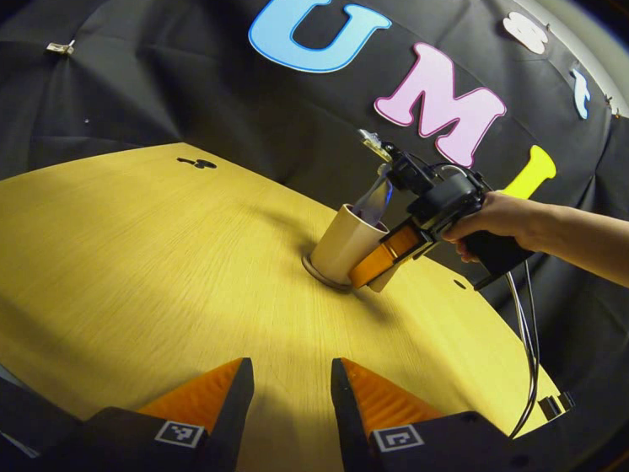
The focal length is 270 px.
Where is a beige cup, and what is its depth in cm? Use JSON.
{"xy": [350, 239], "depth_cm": 34.6}
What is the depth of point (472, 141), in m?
0.609
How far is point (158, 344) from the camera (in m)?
0.163
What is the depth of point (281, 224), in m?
0.496
